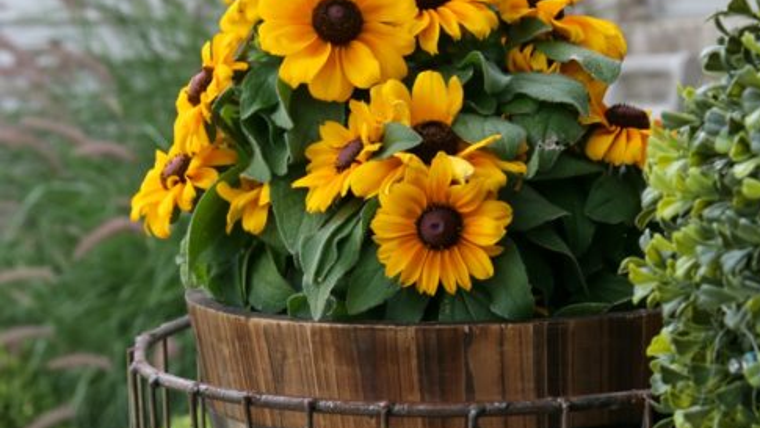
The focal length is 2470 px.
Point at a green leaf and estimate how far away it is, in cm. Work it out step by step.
Location: (212, 237)
Edges: (199, 286), (234, 166)
Apparent size = sqrt((234 - 199)^2 + (286 - 166)^2) = 125 px
Real size ≈ 7.0 cm
Depth = focal length * real size / apparent size = 2470 * 7.0 / 125 = 138.3 cm
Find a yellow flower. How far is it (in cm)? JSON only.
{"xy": [336, 21], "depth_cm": 133.8}
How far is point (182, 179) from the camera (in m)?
1.409
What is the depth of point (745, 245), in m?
1.163
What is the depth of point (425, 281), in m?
1.315
